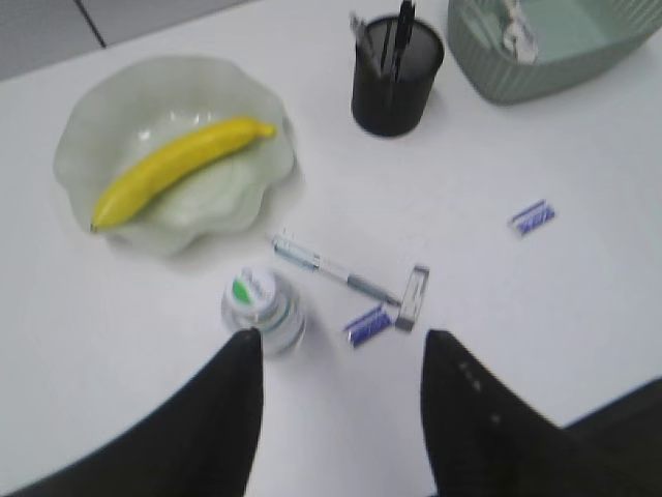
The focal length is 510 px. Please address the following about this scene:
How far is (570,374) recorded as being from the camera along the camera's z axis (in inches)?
18.25

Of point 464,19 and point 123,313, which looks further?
point 464,19

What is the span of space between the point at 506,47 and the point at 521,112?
2.98 inches

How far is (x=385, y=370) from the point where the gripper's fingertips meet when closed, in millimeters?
356

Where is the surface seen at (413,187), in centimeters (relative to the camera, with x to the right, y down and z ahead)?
(8.4, -4.3, 52.4)

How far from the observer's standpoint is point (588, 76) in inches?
21.68

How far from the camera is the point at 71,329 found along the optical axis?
0.465 m

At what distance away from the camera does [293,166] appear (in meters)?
0.529

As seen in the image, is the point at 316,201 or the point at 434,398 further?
the point at 316,201

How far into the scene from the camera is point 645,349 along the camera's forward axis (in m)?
0.473

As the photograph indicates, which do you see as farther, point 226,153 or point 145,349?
point 226,153

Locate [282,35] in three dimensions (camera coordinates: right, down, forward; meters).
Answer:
(-0.056, -0.222, 0.587)

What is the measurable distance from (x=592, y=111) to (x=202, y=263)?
445 mm

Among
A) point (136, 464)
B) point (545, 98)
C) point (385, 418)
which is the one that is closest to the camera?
point (136, 464)

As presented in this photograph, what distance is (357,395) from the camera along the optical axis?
1.486ft

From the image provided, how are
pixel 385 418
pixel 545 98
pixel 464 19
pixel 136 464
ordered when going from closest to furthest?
pixel 136 464 → pixel 385 418 → pixel 464 19 → pixel 545 98

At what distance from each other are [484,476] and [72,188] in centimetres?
46.7

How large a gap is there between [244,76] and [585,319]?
1.314 ft

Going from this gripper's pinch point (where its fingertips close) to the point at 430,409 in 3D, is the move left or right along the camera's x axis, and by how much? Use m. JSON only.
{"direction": "right", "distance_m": 0.019}

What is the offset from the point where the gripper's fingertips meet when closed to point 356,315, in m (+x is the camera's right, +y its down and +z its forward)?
(0.021, 0.045, 0.357)

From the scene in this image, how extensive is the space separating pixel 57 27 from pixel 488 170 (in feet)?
1.540

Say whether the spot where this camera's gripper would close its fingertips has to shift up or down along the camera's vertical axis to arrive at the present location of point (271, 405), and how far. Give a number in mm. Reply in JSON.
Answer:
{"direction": "down", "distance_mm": 119}

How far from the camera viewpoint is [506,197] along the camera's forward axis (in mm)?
522

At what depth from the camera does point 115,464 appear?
0.221 ft

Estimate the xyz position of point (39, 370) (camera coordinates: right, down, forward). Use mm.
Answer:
(-257, 124, 453)

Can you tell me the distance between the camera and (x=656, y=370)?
1.530ft

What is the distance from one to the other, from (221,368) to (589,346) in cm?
46.3
